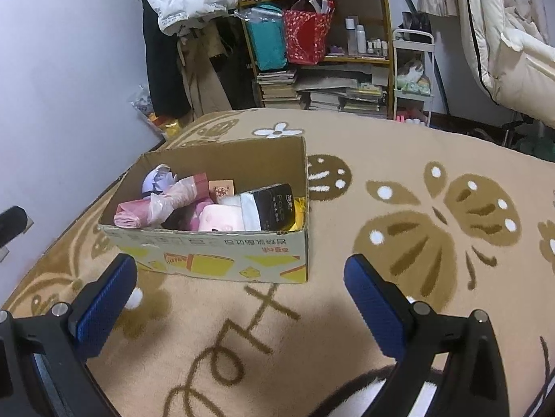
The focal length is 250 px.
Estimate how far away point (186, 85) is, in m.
1.21
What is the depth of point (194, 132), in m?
0.68
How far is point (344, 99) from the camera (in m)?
1.14
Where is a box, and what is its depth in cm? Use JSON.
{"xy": [256, 163], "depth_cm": 33.7}
